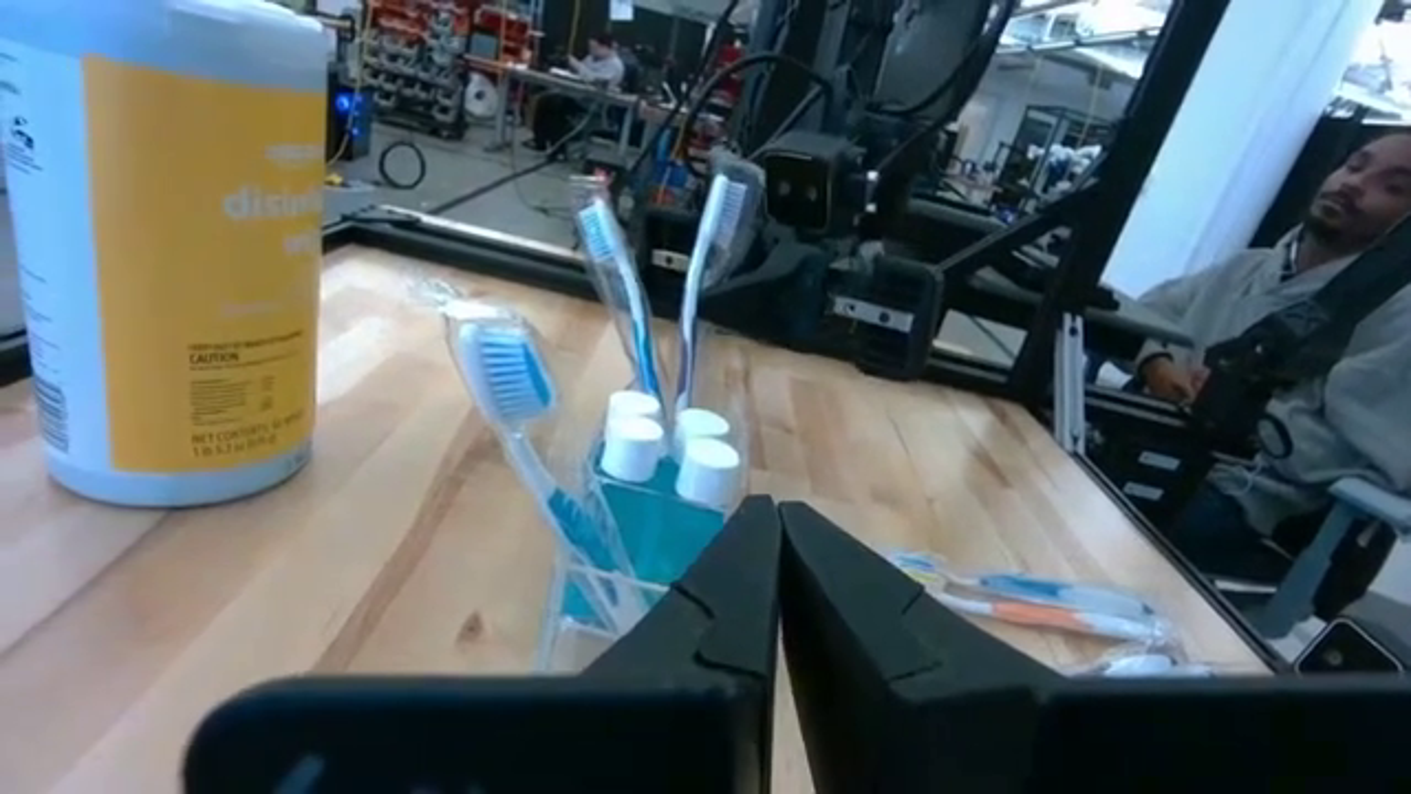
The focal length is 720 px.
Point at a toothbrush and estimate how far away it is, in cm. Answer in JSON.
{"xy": [722, 212], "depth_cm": 36.0}
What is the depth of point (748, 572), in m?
0.079
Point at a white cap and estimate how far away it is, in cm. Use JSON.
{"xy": [708, 481], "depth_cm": 28.7}
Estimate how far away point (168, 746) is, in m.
0.232
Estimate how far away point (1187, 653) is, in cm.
41.5
